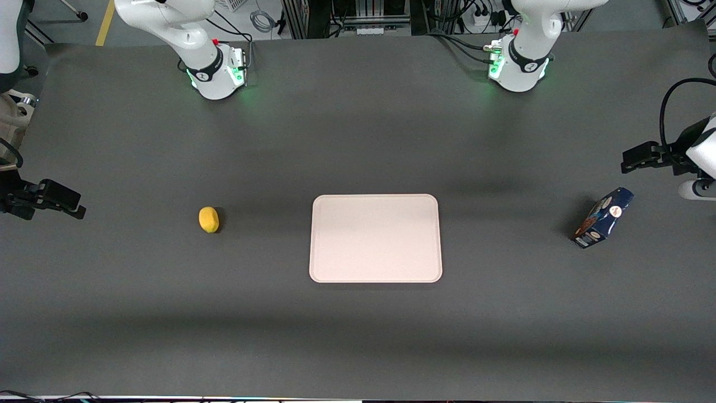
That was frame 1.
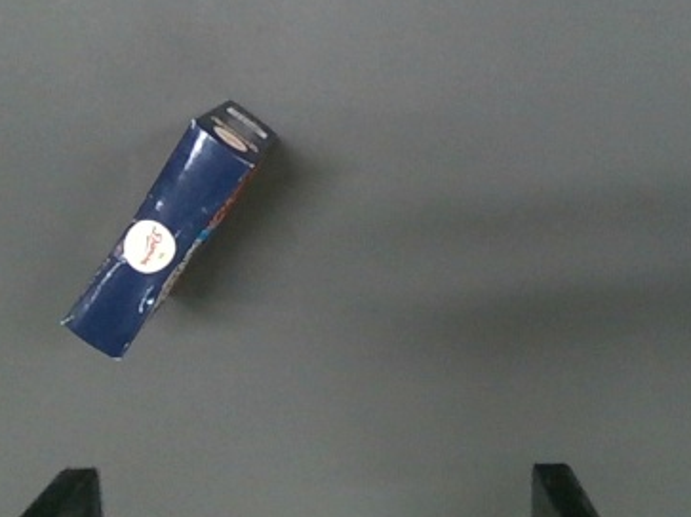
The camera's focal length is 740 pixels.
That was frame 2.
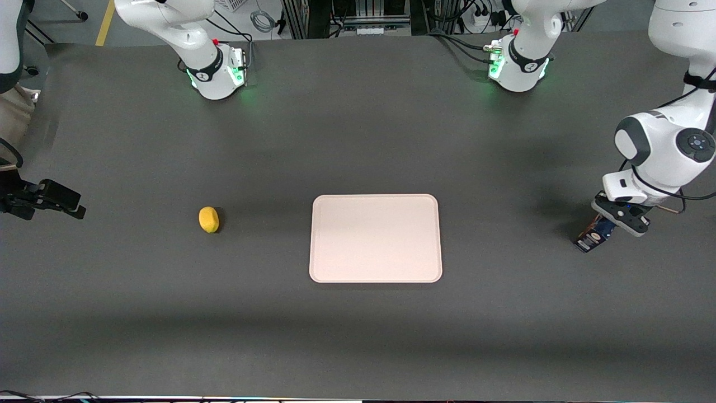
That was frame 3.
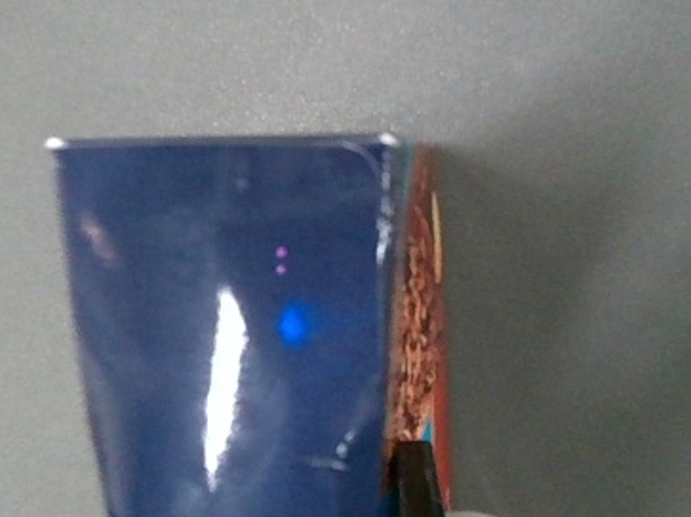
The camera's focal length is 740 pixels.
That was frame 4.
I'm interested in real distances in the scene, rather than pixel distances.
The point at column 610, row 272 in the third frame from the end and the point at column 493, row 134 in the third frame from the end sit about 13.9cm from each other.
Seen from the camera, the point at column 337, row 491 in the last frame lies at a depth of 10.1cm.
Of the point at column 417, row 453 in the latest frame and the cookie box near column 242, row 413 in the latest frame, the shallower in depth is the cookie box near column 242, row 413 in the latest frame.
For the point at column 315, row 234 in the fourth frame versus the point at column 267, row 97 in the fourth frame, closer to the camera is the point at column 315, row 234 in the fourth frame.
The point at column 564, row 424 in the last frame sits 25.7cm from the camera.
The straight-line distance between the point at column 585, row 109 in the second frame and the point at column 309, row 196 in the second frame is 19.9cm.
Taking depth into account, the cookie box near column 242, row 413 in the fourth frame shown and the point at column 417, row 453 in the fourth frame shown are 5.8cm apart.
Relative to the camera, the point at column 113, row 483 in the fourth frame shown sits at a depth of 10.3cm.
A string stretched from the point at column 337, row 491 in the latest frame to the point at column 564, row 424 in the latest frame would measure 17.6cm.
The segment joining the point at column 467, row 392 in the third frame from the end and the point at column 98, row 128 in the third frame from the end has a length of 33.2cm.
